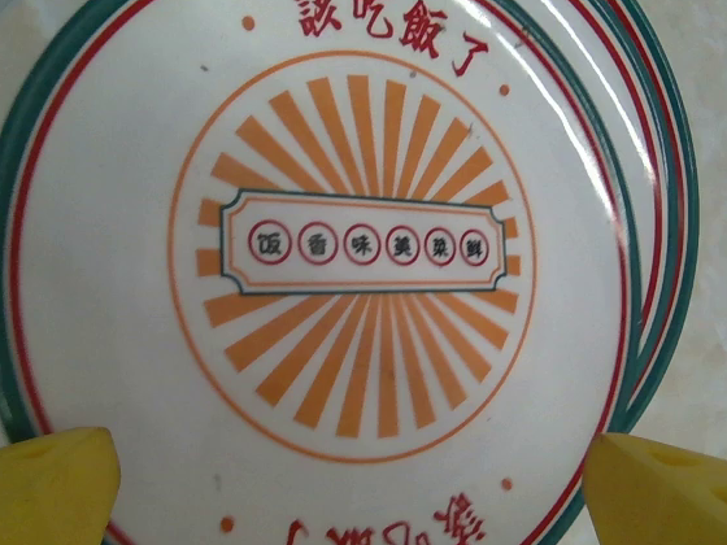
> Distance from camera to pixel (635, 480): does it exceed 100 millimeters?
No.
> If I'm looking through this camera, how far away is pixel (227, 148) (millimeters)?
136
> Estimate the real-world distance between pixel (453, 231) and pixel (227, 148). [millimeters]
72
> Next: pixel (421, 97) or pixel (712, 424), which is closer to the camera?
pixel (421, 97)
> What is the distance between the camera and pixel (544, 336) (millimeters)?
168
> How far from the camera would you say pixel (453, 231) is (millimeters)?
160
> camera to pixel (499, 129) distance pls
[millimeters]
166
